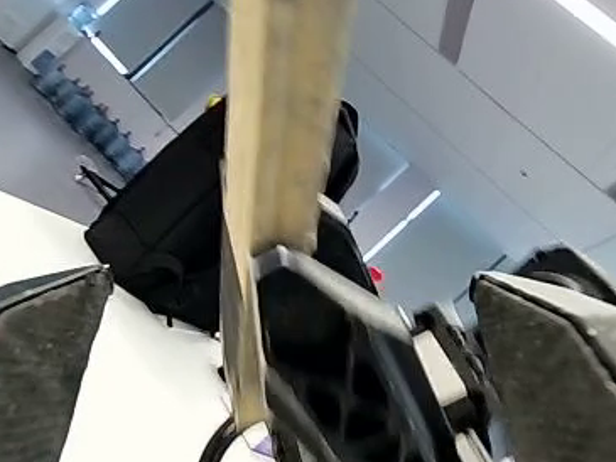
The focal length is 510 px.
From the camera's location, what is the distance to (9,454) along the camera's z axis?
0.066 meters

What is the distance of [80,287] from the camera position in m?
0.087

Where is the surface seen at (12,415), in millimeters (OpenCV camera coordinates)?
(-40, 25, 67)

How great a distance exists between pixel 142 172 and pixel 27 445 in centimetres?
74.3

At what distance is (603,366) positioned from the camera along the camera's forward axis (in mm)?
60

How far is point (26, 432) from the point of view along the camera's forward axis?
7.0 centimetres

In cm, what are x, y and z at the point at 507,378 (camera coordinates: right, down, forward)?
(3.3, 2.4, 8.4)

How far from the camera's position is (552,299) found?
0.249 feet

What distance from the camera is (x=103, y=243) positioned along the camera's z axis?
2.459ft

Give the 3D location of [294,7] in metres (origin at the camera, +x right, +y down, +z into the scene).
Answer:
(-0.002, -0.040, 0.095)

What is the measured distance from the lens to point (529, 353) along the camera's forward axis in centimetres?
7.8

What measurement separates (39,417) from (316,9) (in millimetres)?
82

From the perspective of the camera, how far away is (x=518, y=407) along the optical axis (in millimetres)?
79

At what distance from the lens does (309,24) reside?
0.097 m
